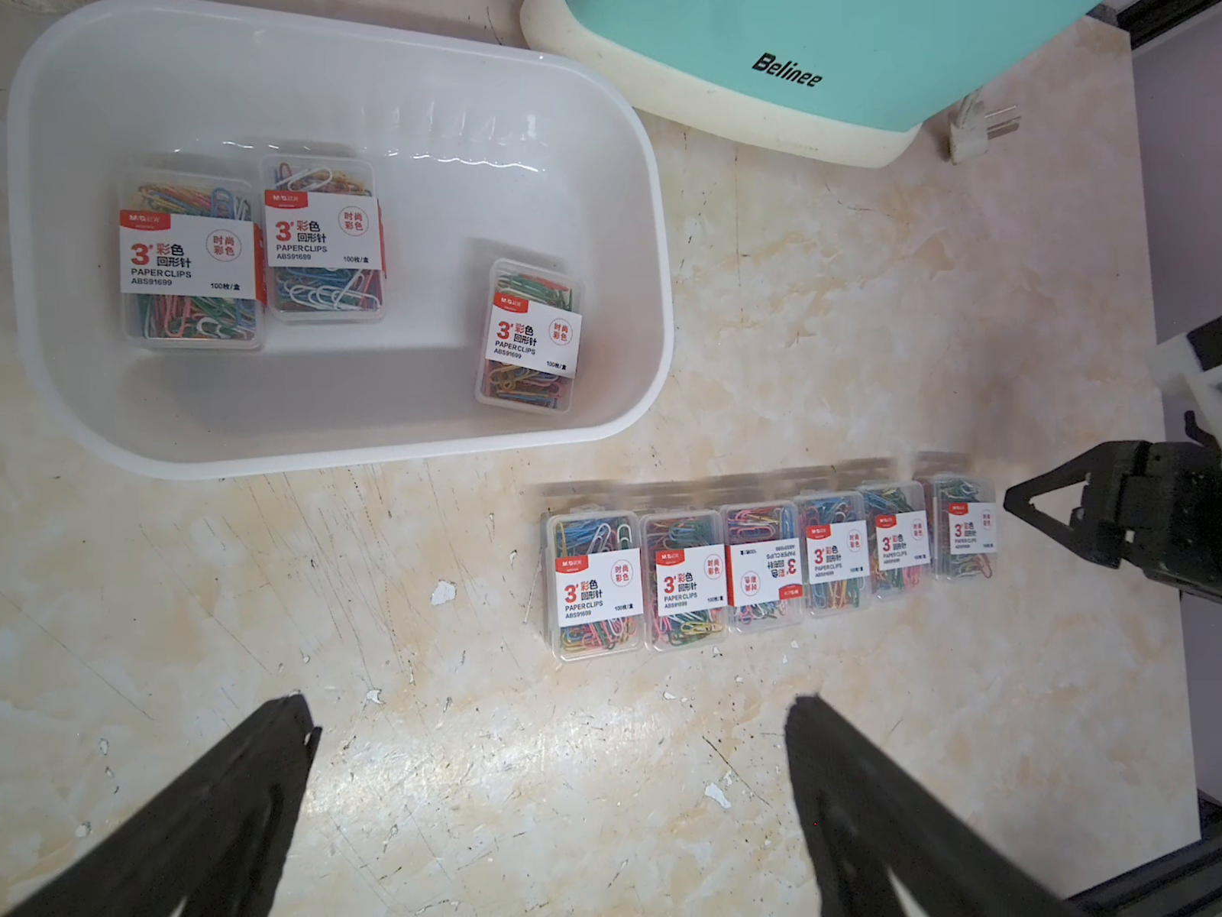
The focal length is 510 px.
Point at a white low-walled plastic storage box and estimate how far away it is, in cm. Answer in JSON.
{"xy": [509, 150], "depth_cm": 27.1}
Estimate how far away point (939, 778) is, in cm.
35.6
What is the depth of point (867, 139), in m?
0.328
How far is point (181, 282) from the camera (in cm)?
21.0
